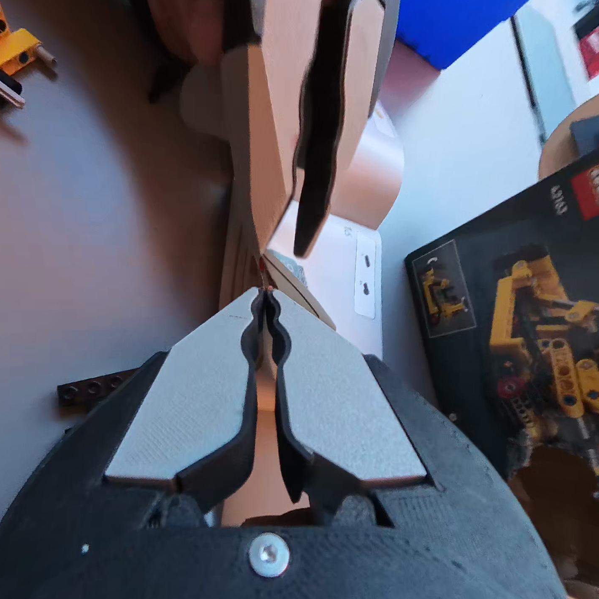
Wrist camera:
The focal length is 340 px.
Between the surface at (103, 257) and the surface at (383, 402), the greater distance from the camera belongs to the surface at (103, 257).
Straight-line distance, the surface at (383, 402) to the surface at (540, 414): 12.9 cm.
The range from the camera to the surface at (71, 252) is 13.8 cm.
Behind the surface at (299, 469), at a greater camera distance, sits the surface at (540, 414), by 9.7 cm.
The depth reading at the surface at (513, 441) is 17.2 cm.
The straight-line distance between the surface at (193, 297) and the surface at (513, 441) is 17.1 cm.
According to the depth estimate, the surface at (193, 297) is 15.9 cm from the camera.
